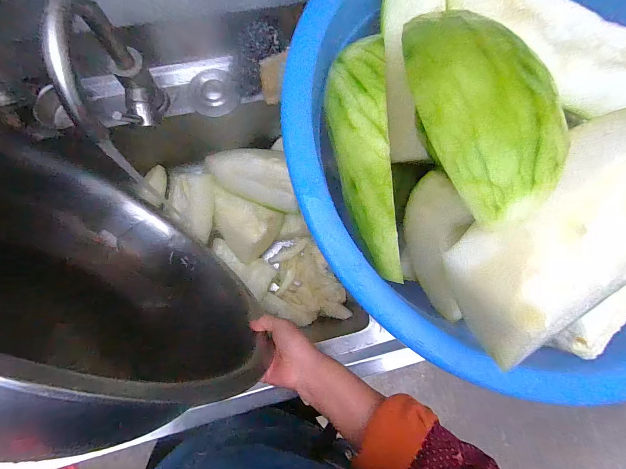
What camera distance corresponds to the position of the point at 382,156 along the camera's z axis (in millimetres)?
250

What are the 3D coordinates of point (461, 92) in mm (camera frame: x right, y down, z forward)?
(103, -99, 218)

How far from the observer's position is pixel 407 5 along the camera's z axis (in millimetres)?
323

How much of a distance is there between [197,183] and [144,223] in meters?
0.131

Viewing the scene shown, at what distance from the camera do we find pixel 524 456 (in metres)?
1.298

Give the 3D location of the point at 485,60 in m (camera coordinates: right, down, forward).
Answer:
(0.124, -0.125, 0.224)

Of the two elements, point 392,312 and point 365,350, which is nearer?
point 392,312

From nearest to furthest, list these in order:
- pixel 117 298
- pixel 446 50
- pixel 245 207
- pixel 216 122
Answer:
pixel 446 50 < pixel 117 298 < pixel 245 207 < pixel 216 122

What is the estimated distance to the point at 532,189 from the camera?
207mm

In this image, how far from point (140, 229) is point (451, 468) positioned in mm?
553

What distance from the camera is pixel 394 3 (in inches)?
12.84

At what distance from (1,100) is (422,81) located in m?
0.547

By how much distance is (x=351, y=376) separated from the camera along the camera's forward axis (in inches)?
14.27

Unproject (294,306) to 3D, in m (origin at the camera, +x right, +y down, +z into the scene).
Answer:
(-0.040, 0.155, 0.664)

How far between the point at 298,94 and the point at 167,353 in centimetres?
48.0

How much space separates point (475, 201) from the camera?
21.2 cm

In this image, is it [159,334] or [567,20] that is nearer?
[567,20]

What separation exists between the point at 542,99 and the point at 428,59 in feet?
0.278

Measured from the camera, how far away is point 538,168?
206mm

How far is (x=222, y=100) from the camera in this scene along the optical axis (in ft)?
1.668

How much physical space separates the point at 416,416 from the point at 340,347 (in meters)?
0.167

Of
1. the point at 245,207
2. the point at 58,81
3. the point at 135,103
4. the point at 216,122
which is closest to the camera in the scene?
the point at 58,81
